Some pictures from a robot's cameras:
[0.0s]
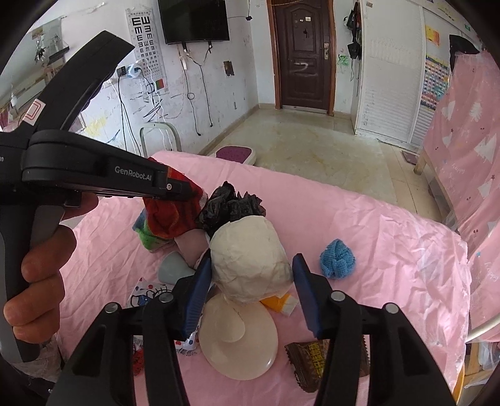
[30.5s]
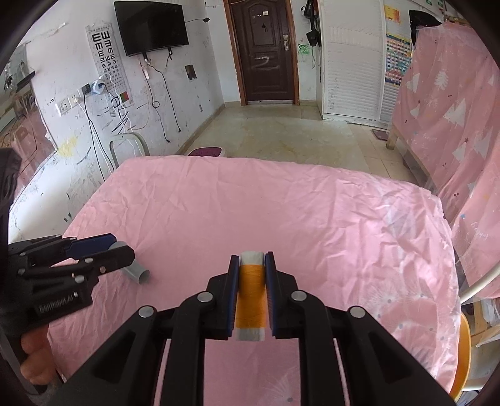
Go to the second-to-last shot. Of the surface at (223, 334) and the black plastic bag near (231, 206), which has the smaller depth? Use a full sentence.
Of the surface at (223, 334) and the black plastic bag near (231, 206), the lower depth value goes to the surface at (223, 334).

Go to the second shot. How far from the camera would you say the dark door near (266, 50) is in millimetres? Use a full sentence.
From the lens, the dark door near (266, 50) is about 1973 mm away.

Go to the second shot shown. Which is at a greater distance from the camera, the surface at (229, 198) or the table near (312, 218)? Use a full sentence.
In terms of distance to the camera, between the surface at (229, 198) and the table near (312, 218) the larger belongs to the surface at (229, 198).

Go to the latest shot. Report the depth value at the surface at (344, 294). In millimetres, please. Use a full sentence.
The surface at (344, 294) sits 130 mm from the camera.

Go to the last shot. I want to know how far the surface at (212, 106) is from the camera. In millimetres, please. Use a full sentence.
Looking through the camera, the surface at (212, 106) is about 2337 mm away.

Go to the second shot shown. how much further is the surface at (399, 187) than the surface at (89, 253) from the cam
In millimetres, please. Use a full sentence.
With the surface at (89, 253) set to zero depth, the surface at (399, 187) sits at 62 mm.

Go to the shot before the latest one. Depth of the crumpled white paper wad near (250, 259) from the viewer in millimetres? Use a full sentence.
The crumpled white paper wad near (250, 259) is at a depth of 103 mm.

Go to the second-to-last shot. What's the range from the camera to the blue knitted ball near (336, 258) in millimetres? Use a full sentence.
Seen from the camera, the blue knitted ball near (336, 258) lies at a depth of 142 mm.

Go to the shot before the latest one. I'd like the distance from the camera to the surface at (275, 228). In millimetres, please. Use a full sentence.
Measured from the camera, the surface at (275, 228) is 202 mm away.

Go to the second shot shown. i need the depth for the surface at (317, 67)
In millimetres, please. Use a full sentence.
The distance between the camera and the surface at (317, 67) comes out to 1824 mm.

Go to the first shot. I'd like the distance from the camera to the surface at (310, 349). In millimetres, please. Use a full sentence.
The distance from the camera to the surface at (310, 349) is 106 mm.

